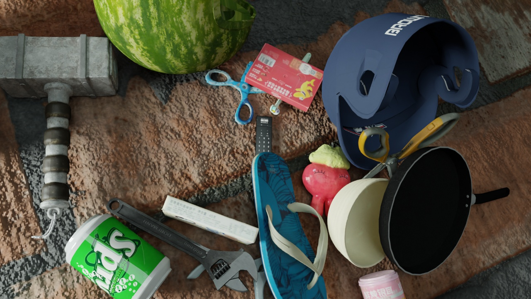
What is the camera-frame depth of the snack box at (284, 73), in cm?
72.7
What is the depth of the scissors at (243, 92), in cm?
72.5
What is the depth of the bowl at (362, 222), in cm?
65.1
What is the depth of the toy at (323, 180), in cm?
68.6
